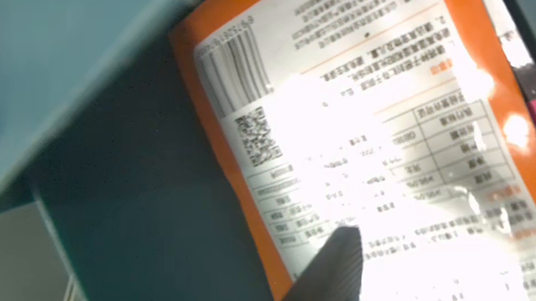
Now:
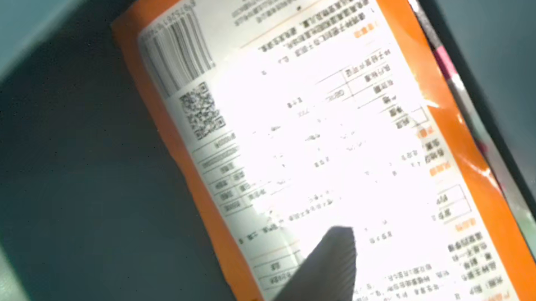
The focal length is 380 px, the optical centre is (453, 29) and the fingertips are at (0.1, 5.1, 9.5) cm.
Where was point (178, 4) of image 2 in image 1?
[235, 19]
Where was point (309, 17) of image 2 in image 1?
[378, 46]
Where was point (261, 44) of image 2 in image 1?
[323, 72]
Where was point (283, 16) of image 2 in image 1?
[349, 43]
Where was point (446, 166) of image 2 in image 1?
[535, 231]
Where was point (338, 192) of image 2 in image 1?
[403, 242]
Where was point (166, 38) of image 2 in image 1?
[222, 55]
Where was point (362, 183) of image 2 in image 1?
[432, 237]
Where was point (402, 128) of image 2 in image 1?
[482, 182]
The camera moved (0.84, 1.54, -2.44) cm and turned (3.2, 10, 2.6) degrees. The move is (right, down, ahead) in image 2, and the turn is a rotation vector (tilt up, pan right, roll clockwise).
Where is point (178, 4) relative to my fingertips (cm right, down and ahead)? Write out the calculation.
In image 1: (235, 19)
Lens distortion: small
With the camera's turn undone = (235, 19) rotated by (-3.2, -10, -2.6) degrees = (136, 53)
Shift in y = 53 − 4 = 49 px
Pixels from centre = 53 − 29 = 24 px
Depth = (focal length × move down − pixels from centre × move ahead) ÷ shift = (380 × 1.54 − 24 × (-2.44)) ÷ 49 = (585.2 − (-58.56)) ÷ 49 = 643.76 ÷ 49 = 13.1 cm
Right of the camera = (x − centre x) × depth ÷ focal length = (178 − 453) × 13.1 ÷ 380 = -9.5 cm
Down from the camera = (y − centre y) × depth ÷ focal length = (4 − 29) × 13.1 ÷ 380 = -0.9 cm
Offset = (right, down, depth) − fingertips = (-9.5, -0.9, 13.1) − (0.1, 5.1, 9.5) = (-9.6, -6.0, 3.6) cm
Between the fingers? no
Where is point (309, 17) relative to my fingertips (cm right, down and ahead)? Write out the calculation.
In image 1: (378, 46)
Lens distortion: small
With the camera's turn undone = (378, 46) rotated by (-3.2, -10, -2.6) degrees = (307, 74)
Shift in y = 74 − 17 = 57 px
Pixels from centre = 74 − 29 = 45 px
Depth = (focal length × move down − pixels from centre × move ahead) ÷ shift = (380 × 1.54 − 45 × (-2.44)) ÷ 57 = (585.2 − (-109.8)) ÷ 57 = 695 ÷ 57 = 12.2 cm
Right of the camera = (x − centre x) × depth ÷ focal length = (309 − 453) × 12.2 ÷ 380 = -4.6 cm
Down from the camera = (y − centre y) × depth ÷ focal length = (17 − 29) × 12.2 ÷ 380 = -0.4 cm
Offset = (right, down, depth) − fingertips = (-4.6, -0.4, 12.2) − (0.1, 5.1, 9.5) = (-4.7, -5.5, 2.7) cm
Between the fingers? no
